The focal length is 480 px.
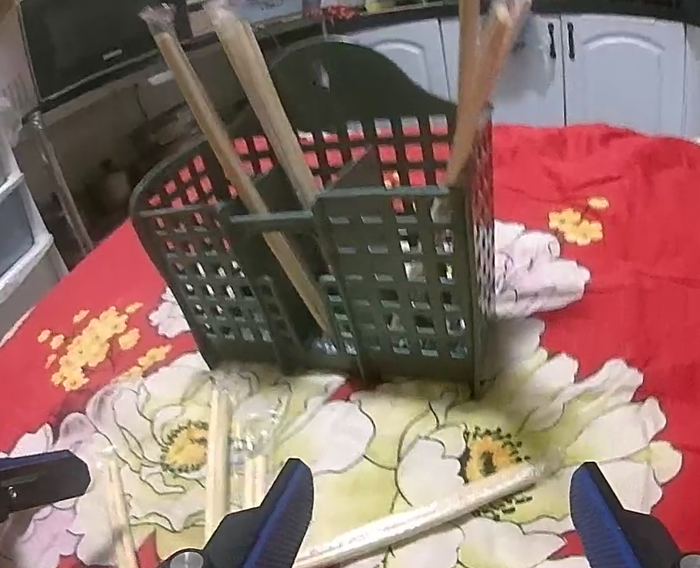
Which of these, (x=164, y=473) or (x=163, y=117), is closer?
(x=164, y=473)

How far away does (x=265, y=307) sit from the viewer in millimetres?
243

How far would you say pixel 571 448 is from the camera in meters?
0.171

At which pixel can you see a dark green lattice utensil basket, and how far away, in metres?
(331,253), 0.202 metres

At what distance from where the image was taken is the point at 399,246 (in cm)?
18.9

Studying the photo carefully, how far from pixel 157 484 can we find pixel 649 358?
25.6cm

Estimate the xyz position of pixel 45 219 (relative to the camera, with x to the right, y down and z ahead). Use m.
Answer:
(-0.823, -0.199, 1.071)

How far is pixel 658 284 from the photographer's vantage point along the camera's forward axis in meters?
0.235

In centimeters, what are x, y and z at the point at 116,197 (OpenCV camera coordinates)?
(-67.3, -26.2, 123.0)

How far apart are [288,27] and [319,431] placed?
62.51 inches

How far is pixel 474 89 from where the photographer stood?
0.432 feet

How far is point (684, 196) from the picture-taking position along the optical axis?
0.306 m

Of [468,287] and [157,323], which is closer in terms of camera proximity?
[468,287]

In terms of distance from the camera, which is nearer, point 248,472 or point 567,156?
point 248,472

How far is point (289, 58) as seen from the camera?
0.234 metres

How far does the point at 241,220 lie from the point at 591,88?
1.532 metres

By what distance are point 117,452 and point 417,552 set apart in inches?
7.20

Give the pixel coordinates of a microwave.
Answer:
(90,24)

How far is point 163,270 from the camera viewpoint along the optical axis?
0.829 feet
